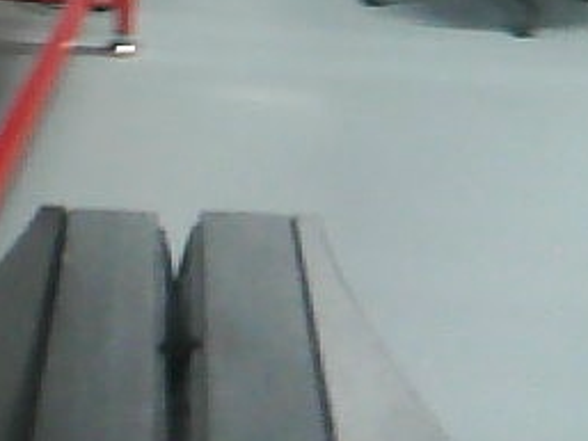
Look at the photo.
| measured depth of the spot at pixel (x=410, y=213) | 6 feet |
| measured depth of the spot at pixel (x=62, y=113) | 7 feet |
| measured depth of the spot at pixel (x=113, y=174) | 7 feet |
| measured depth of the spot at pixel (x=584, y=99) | 8 feet |
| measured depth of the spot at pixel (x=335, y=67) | 8 feet |
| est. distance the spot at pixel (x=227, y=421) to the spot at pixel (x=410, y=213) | 6 feet |
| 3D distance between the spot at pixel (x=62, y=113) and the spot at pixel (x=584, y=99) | 3 feet |
